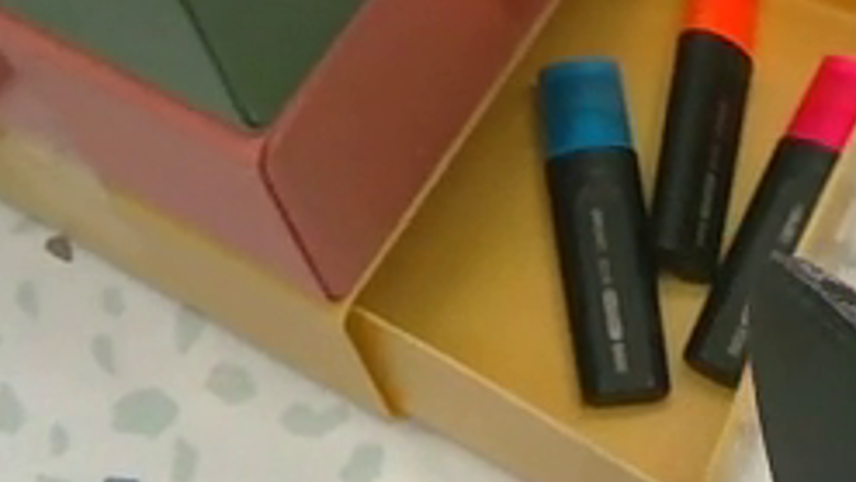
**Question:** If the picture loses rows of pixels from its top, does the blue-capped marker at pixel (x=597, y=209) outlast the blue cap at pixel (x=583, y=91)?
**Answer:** Yes.

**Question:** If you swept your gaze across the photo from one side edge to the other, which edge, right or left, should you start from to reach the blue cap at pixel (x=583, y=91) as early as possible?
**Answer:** Right.

